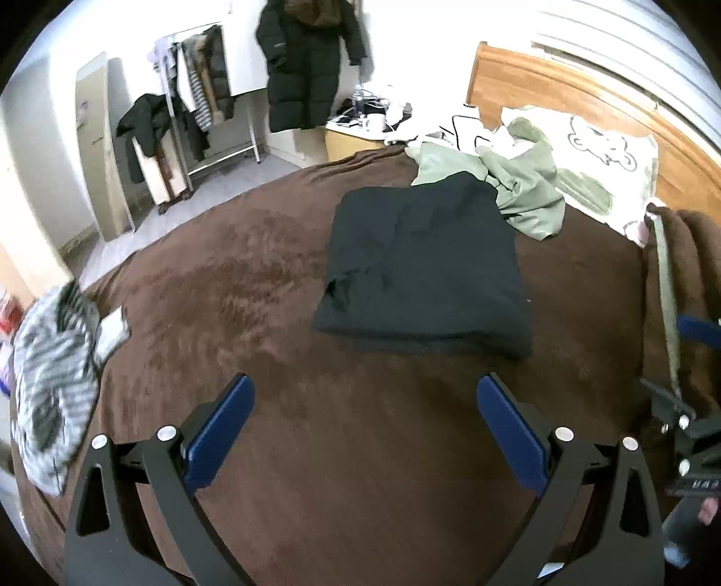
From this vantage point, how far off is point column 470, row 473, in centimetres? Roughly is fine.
~27 cm
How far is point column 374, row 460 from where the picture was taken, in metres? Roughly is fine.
~0.28 m
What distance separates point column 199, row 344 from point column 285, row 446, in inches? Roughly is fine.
~8 in
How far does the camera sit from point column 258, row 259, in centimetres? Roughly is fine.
~49 cm
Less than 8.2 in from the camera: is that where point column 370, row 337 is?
No
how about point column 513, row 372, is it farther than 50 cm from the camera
No
